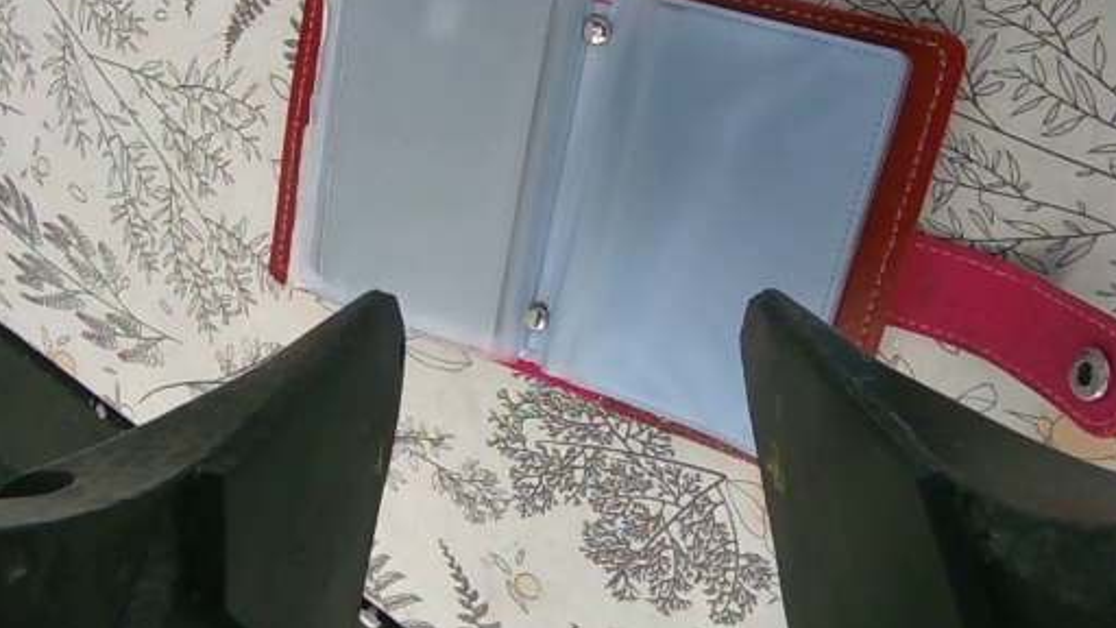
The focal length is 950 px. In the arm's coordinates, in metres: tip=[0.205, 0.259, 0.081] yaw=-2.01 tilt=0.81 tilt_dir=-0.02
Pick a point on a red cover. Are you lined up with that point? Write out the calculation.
Red cover: at (1045, 310)
Where the gripper would land if it went straight down: (691, 235)
Gap right in the picture ≈ 0.071 m
Gap up in the picture ≈ -0.011 m
Picture right, in the arm's axes = (cos(yaw), sin(yaw)) = (cos(-2.01), sin(-2.01)) = (-0.425, -0.905)
Picture up, in the arm's axes = (-sin(yaw), cos(yaw)) = (0.905, -0.425)
Move = gap right × picture right + gap up × picture up = 0.071 × (-0.425, -0.905) + (-0.011) × (0.905, -0.425) = (-0.040, -0.060) m
Goal = tip + move = (0.205, 0.259) + (-0.040, -0.060) = (0.165, 0.199) m
Distance to move = √((-0.040)² + (-0.060)²) = 0.072 m
Lined up (within 0.02 m)? 0.072 ≥ 0.02, so no
